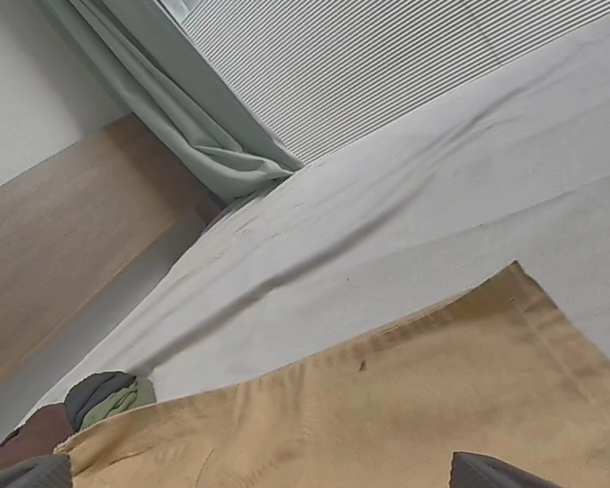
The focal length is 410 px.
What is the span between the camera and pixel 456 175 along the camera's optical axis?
50.4 cm

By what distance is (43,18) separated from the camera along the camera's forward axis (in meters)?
1.15

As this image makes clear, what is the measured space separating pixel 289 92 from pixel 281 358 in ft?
3.10

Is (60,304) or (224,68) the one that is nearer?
(60,304)

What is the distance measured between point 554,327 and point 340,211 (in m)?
0.46

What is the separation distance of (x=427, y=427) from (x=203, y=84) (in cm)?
116.0

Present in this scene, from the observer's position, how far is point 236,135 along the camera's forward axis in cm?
122.3

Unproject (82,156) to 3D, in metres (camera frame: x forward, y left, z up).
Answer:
(1.105, 0.659, 0.265)

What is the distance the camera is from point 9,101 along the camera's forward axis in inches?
39.62

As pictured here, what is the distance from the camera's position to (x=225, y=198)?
4.347ft

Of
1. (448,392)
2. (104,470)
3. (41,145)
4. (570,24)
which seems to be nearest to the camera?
(448,392)

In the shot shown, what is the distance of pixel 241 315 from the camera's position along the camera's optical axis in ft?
1.77

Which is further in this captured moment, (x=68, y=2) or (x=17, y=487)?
(x=68, y=2)

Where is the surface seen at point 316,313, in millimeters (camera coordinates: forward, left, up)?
(429, -12, -73)

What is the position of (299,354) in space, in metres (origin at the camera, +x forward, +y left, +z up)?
(0.377, 0.004, -0.103)

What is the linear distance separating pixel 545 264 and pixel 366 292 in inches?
6.80

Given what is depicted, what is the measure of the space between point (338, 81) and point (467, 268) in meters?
0.90

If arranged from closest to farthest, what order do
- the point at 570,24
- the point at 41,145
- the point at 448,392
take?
1. the point at 448,392
2. the point at 570,24
3. the point at 41,145

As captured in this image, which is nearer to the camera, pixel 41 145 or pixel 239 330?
pixel 239 330

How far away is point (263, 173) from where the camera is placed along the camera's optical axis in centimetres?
121.0

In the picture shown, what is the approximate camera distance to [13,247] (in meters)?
0.88

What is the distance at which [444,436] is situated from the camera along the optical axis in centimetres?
20.8

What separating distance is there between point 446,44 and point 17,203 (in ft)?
3.86
